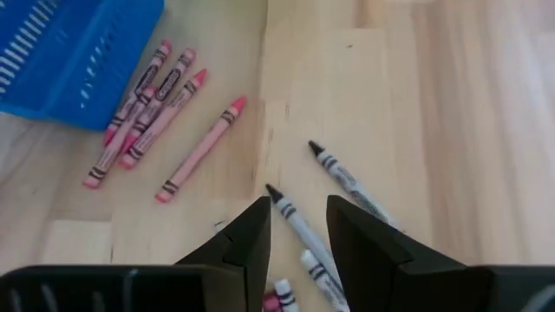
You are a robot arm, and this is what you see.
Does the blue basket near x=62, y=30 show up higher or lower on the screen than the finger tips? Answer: Higher.
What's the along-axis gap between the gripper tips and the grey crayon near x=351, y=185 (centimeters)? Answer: 6 cm.
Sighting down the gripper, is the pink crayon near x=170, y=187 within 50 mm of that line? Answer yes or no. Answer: No.
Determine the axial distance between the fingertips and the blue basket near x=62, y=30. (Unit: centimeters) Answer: 16 cm.
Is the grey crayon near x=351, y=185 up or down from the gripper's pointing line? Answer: Down.
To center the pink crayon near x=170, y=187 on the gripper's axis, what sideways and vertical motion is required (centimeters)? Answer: Left 8 cm, down 3 cm.
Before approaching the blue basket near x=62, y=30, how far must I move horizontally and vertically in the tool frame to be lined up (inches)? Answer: Left 8 in, up 3 in.
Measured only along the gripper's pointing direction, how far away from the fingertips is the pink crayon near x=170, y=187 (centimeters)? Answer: 7 cm.
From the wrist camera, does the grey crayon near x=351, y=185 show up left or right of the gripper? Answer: Right.
